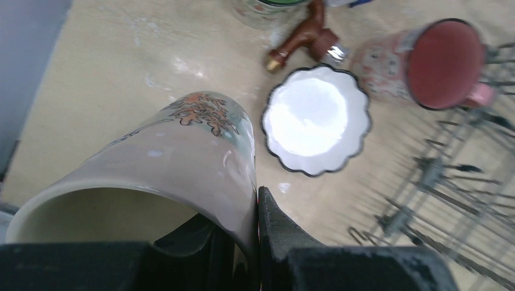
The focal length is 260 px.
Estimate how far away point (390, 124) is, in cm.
38.4
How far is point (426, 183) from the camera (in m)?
0.321
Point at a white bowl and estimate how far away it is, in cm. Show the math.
Location: (315, 119)
Opposite edges: (277, 157), (356, 83)
Span in pixels = √((356 - 277)² + (157 - 83)²) = 108 px
Physical span ≈ 13.5 cm
Distance = focal length · physical span / span in pixels = 260 · 13.5 / 108 = 32.5 cm
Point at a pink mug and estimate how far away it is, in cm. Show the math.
Location: (417, 66)
Opposite edges: (412, 30), (428, 108)
Span in pixels = √((428 - 412)² + (108 - 30)²) = 80 px
Physical span ≈ 7.7 cm
Distance = focal length · physical span / span in pixels = 260 · 7.7 / 80 = 25.0 cm
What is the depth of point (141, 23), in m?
0.312
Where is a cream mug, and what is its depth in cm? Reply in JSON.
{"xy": [172, 173], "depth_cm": 10.2}
